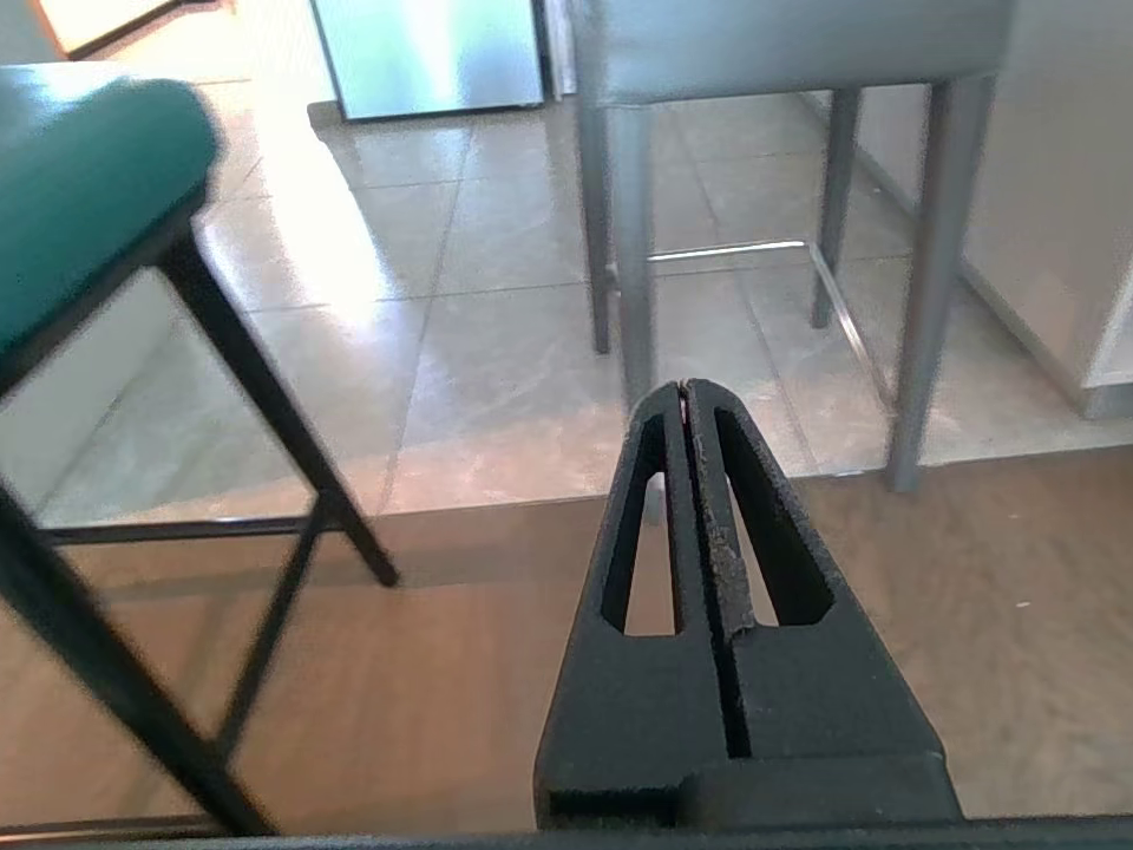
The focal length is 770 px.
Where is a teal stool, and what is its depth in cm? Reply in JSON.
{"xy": [35, 161], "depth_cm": 41.8}
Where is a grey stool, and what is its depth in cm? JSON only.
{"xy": [665, 51], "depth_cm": 66.0}
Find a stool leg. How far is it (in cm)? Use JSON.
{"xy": [958, 96], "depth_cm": 71.4}
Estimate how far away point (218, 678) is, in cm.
86.6
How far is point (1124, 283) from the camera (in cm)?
91.4
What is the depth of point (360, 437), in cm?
117.9
